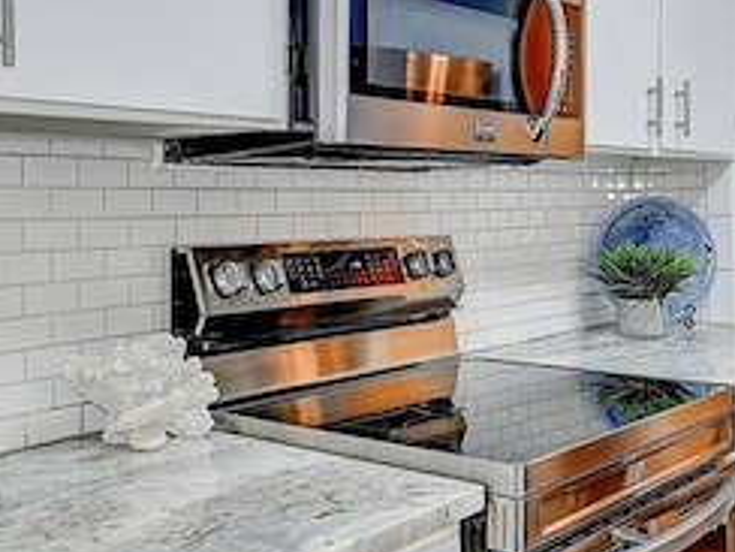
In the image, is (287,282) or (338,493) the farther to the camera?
(287,282)

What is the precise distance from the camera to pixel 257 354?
1.86m

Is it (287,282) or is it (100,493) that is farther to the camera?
(287,282)

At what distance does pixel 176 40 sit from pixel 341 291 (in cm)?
79

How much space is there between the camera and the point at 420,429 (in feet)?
5.41

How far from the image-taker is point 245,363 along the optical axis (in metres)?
1.84

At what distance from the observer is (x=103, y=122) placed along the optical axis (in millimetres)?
1433

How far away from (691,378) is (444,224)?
62 centimetres

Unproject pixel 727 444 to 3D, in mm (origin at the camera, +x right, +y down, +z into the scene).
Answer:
(667, 310, 2021)

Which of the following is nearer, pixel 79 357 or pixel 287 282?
pixel 79 357

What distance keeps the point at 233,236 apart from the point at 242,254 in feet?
0.17

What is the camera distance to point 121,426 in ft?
5.03

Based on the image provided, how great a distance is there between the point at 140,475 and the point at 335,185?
867 mm

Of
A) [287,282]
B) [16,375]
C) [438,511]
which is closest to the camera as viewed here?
[438,511]

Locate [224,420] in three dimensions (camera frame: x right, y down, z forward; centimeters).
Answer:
(-23, 23, 171)

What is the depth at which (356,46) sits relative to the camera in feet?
5.23

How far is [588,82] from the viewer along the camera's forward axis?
2307 mm

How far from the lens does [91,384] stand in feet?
5.06

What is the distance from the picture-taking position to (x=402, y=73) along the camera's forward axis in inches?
66.1

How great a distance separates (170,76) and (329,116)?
28 centimetres

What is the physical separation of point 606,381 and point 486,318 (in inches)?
19.3

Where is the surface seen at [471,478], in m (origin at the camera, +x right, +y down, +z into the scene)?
(0.14, 0.27, 1.44)

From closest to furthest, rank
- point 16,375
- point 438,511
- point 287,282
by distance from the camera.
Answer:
1. point 438,511
2. point 16,375
3. point 287,282
